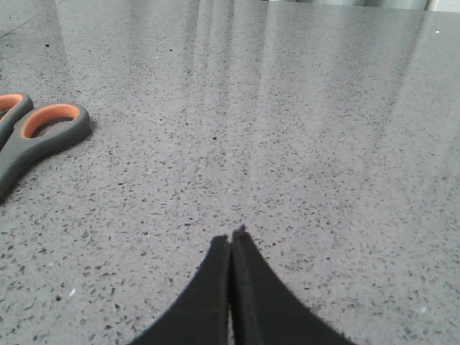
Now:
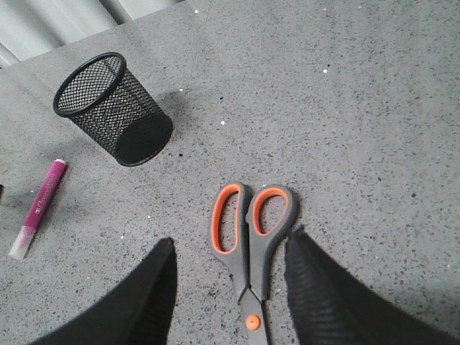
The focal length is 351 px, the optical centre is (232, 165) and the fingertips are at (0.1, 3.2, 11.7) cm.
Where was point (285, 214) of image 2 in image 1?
[65, 127]
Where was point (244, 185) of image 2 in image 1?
[30, 99]
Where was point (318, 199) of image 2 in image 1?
[117, 129]
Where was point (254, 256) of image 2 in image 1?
[6, 152]
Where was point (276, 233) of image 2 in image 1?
[45, 139]
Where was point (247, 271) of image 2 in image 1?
out of view
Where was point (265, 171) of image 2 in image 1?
[66, 101]
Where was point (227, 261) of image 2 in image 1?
out of view
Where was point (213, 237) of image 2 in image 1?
out of view
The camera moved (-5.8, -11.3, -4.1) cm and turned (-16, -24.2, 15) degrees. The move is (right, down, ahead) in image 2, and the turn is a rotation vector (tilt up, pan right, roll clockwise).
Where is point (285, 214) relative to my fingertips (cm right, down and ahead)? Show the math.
Match in image 1: (65, 127)
Lens distortion: small
With the camera's turn undone = (65, 127) rotated by (16, 24.2, -15) degrees = (203, 56)
Parallax in y = 56 - 214 = -158 px
Pixels from centre = 56 - 165 = -109 px
Depth = (focal length * move down - pixels from centre * move ahead) / parallax = (351 * (-11.3) - (-109) * (-4.1)) / (-158) = (-3966.3 - 446.9) / (-158) = -4413.2 / (-158) = 27.9 cm
Right of the camera = (x - centre x) * depth / focal length = (285 - 232) * 27.9 / 351 = 4.2 cm
Down from the camera = (y - centre y) * depth / focal length = (214 - 165) * 27.9 / 351 = 3.9 cm
From the fingertips = (right, down, depth) - fingertips = (4.2, 3.9, 27.9) - (0.1, 3.2, 11.7) = (4.1, 0.7, 16.2) cm
Between the fingers? no
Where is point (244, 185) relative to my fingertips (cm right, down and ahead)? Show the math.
Match in image 1: (30, 99)
Lens distortion: small
With the camera's turn undone = (30, 99) rotated by (16, 24.2, -15) degrees = (168, 41)
Parallax in y = 41 - 185 = -144 px
Pixels from centre = 41 - 165 = -124 px
Depth = (focal length * move down - pixels from centre * move ahead) / parallax = (351 * (-11.3) - (-124) * (-4.1)) / (-144) = (-3966.3 - 508.4) / (-144) = -4474.7 / (-144) = 31.1 cm
Right of the camera = (x - centre x) * depth / focal length = (244 - 232) * 31.1 / 351 = 1.1 cm
Down from the camera = (y - centre y) * depth / focal length = (185 - 165) * 31.1 / 351 = 1.8 cm
From the fingertips = (right, down, depth) - fingertips = (1.1, 1.8, 31.1) - (0.1, 3.2, 11.7) = (1.0, -1.4, 19.4) cm
Between the fingers? no
